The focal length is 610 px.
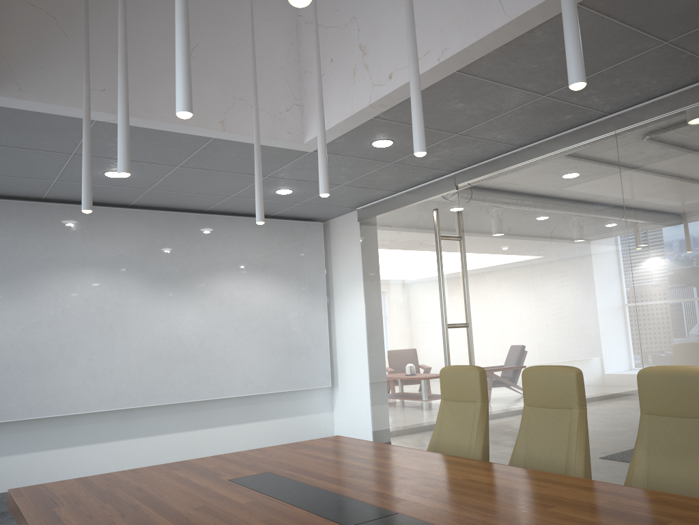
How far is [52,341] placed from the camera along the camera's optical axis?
696 centimetres

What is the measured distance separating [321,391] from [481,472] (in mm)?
6017

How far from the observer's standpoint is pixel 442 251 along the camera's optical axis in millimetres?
7234

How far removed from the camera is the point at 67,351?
7036mm

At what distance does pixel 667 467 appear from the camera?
3.13 metres

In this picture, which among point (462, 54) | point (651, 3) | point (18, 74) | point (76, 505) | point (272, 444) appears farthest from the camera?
point (272, 444)

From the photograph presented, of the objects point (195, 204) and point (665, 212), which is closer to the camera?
point (665, 212)

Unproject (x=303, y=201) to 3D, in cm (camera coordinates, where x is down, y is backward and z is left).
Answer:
(-81, -806, 61)

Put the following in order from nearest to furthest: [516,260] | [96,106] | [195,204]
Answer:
[96,106]
[516,260]
[195,204]

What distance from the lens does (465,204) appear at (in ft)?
22.8

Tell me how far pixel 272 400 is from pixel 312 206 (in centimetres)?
281

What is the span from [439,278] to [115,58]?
13.3 ft

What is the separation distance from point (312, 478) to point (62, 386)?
4.75 meters

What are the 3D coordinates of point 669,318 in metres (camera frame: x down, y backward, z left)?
(0.46, -4.98, -2.63)

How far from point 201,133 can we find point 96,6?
1239mm

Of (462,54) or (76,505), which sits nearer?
(76,505)

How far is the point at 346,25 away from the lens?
514cm

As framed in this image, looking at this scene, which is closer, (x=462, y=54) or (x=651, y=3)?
(x=651, y=3)

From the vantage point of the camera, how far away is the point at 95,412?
7303 mm

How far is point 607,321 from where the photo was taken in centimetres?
544

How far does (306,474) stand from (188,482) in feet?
2.20

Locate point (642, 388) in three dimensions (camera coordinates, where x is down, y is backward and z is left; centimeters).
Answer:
(69, -333, -161)

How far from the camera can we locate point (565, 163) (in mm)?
5846
